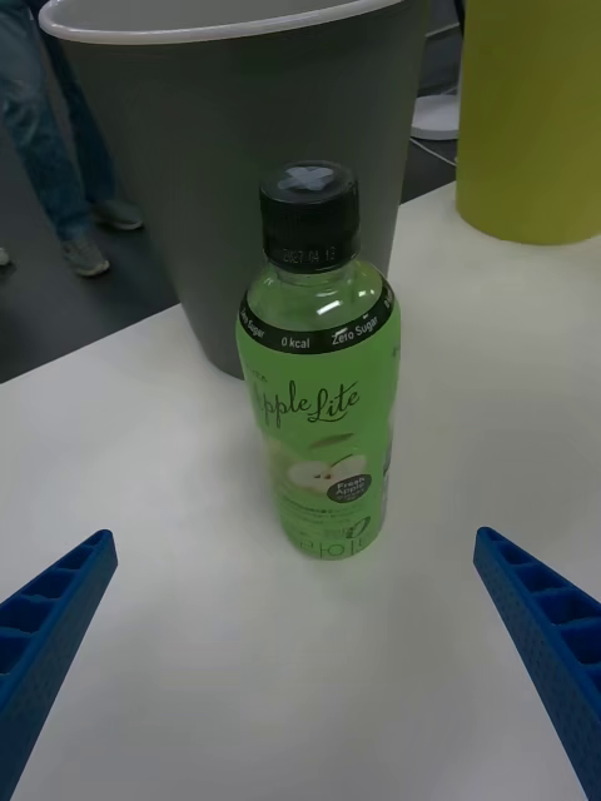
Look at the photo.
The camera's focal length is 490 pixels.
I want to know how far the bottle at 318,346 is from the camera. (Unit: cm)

16.2 cm

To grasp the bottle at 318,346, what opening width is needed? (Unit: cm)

5.8 cm

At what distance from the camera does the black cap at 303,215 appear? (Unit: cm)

14.0 cm

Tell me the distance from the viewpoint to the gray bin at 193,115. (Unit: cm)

21.9 cm

